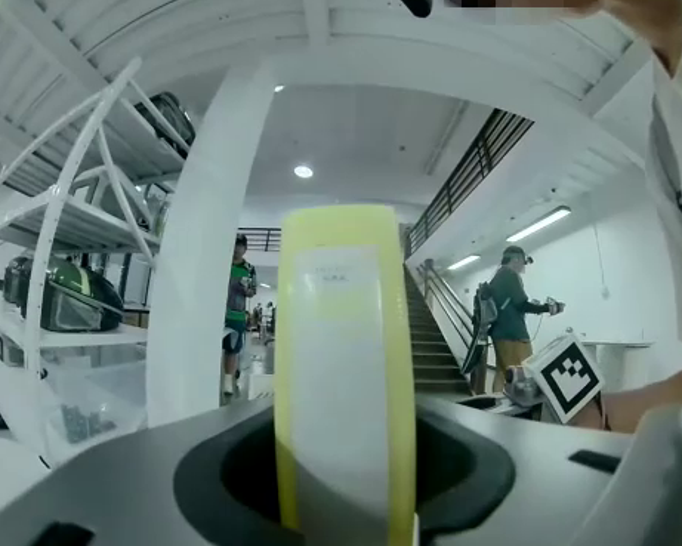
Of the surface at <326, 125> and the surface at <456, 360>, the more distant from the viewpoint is the surface at <326, 125>.
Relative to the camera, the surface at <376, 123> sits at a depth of 509cm.
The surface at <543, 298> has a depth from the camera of 273cm.
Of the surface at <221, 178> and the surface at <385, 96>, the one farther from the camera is the surface at <385, 96>.
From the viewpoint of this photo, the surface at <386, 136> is 548cm away.
